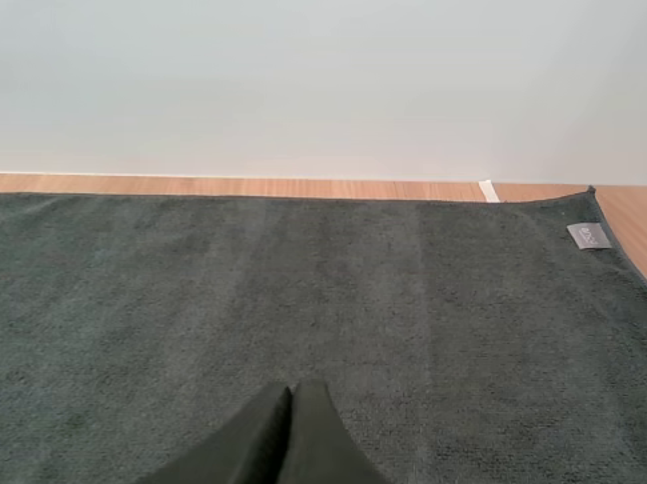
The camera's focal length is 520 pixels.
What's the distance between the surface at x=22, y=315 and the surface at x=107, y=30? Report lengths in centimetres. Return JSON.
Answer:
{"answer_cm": 22.9}
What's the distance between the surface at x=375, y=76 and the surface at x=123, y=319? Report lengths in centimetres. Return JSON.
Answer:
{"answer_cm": 27.0}
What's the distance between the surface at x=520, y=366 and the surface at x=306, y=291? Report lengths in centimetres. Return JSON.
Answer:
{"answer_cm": 14.3}
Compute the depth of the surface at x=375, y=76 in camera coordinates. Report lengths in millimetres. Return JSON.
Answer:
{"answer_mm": 430}
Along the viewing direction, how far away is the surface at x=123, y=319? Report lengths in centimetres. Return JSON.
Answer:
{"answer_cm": 32.2}
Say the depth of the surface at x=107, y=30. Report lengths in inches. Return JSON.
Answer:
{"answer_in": 16.3}
